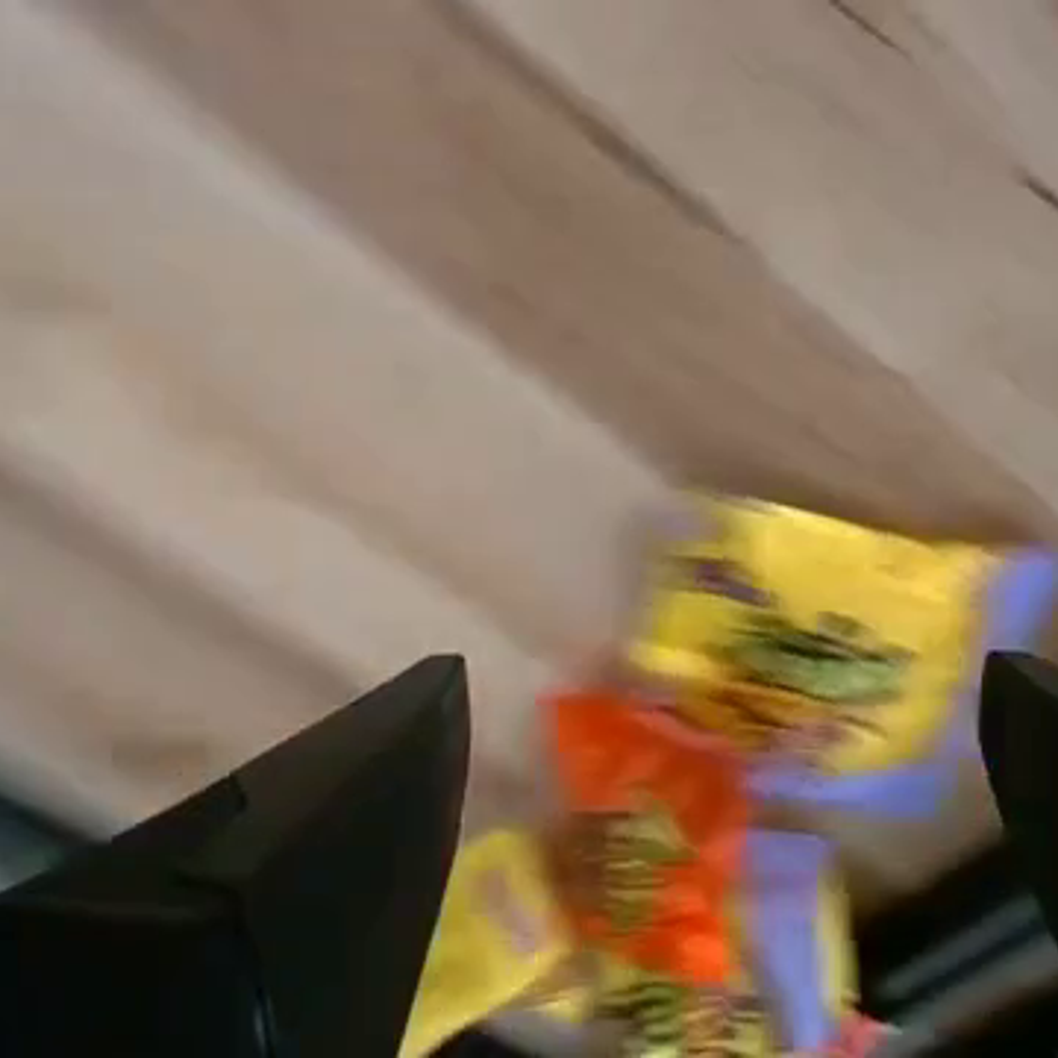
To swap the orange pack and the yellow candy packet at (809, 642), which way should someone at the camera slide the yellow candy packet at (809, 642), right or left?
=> left
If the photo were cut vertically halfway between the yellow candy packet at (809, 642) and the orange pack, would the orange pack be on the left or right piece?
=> left
